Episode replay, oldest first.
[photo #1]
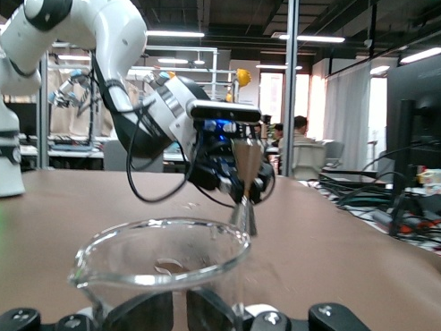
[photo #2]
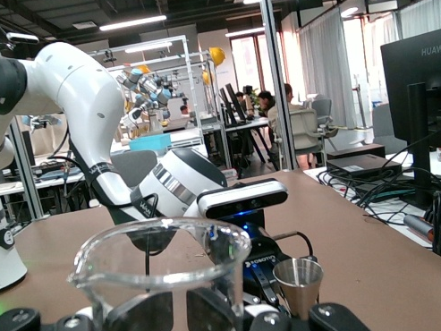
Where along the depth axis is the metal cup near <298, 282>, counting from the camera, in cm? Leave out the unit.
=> 35.5
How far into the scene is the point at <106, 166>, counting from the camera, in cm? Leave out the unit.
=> 56.7
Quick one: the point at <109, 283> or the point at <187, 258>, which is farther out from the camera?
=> point at <187, 258>
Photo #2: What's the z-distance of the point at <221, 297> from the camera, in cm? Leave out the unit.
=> 10.2
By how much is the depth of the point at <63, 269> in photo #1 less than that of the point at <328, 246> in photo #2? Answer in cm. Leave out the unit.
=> 29.8
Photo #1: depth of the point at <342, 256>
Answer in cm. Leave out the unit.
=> 62.8
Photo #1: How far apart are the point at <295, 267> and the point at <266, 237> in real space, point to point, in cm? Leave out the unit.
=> 15.9
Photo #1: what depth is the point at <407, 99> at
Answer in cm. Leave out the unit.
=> 110.1
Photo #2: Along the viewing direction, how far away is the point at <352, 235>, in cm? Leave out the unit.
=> 84.3
